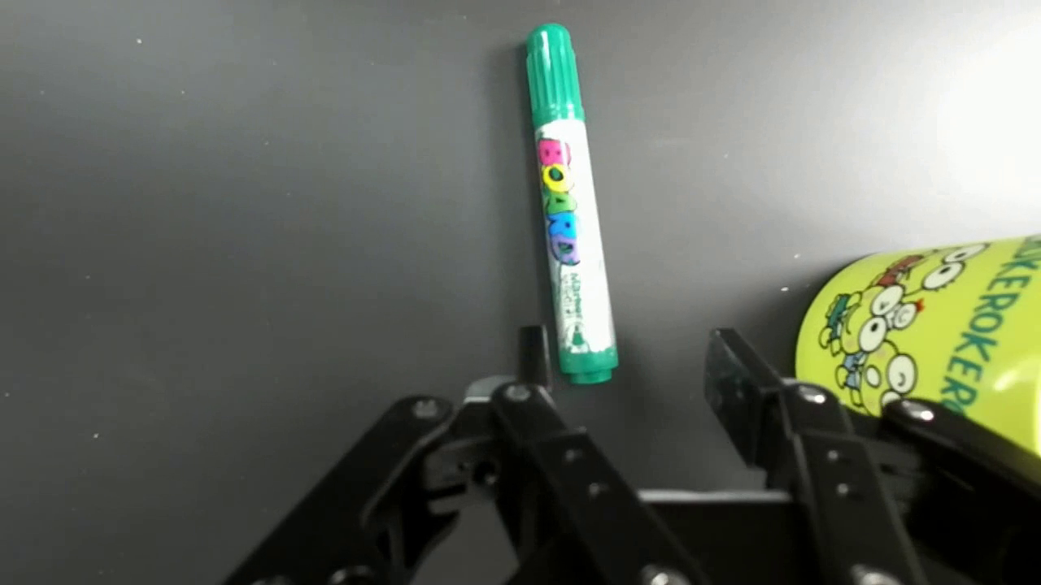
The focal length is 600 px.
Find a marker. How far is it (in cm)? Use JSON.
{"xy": [572, 212], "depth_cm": 19.4}
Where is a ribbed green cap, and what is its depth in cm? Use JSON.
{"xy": [553, 72], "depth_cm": 19.6}
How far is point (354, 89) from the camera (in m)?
0.204
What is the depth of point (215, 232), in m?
0.200
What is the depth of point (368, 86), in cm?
20.4
